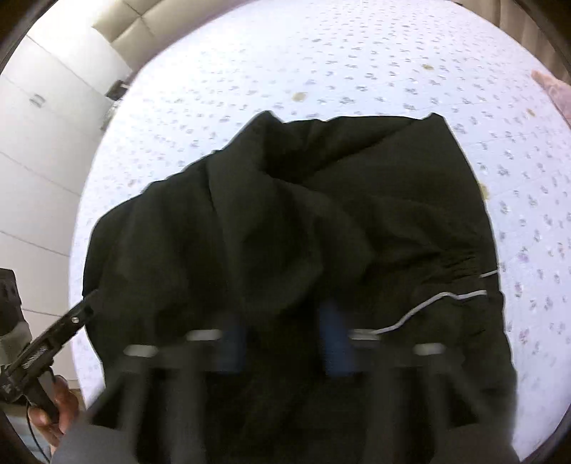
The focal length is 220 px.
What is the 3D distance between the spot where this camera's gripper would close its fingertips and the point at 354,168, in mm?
108

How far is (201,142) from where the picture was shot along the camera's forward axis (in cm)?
30.8

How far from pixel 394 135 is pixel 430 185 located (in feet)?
0.175

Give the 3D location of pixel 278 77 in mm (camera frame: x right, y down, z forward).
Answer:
(-10, -274, 301)

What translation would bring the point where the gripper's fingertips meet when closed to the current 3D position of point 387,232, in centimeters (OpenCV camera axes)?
(6.9, -4.1, 1.1)

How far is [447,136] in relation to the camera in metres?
0.146

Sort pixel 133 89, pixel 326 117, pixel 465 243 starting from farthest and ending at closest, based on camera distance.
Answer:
pixel 133 89 > pixel 326 117 > pixel 465 243

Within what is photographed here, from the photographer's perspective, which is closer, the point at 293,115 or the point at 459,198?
the point at 459,198

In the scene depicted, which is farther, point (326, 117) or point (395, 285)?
point (326, 117)

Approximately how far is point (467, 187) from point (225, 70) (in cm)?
50.9

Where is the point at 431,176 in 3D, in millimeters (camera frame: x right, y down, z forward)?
(115, -49, 140)

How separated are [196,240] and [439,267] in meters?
0.174

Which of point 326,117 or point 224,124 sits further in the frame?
point 224,124

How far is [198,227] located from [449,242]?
0.183 metres

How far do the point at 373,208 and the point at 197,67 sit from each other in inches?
25.26

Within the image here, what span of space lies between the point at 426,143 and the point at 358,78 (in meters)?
0.185

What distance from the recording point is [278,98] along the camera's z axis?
0.282 meters

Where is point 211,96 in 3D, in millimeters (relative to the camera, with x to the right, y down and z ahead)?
(-144, -280, 351)

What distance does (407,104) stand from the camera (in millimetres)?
211

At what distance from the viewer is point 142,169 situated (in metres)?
0.360

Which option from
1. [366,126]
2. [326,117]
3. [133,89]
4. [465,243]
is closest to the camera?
[465,243]

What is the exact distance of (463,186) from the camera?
13.2 cm

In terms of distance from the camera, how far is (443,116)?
0.191 m

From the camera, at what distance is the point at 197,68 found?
45.1 centimetres

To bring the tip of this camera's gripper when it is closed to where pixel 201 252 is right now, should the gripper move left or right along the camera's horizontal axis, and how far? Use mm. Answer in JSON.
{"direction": "left", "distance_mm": 53}

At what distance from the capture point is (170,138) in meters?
0.351
